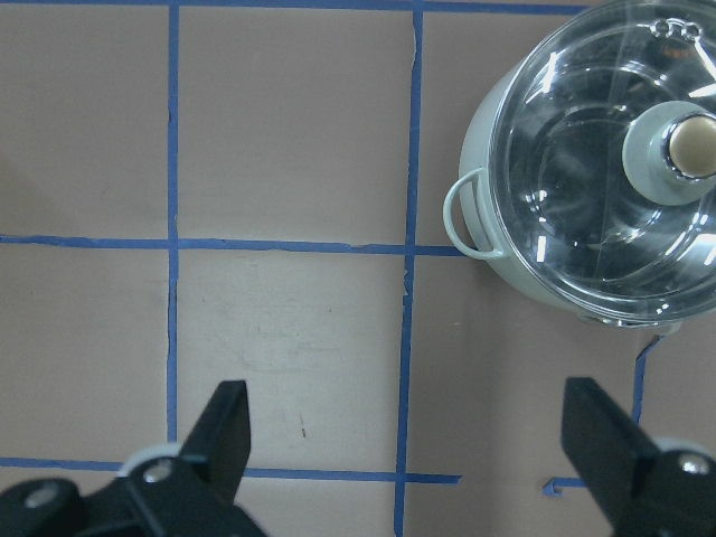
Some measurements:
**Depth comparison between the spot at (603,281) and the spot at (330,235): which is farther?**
the spot at (330,235)

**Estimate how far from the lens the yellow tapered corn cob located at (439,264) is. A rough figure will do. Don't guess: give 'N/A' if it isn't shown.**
N/A

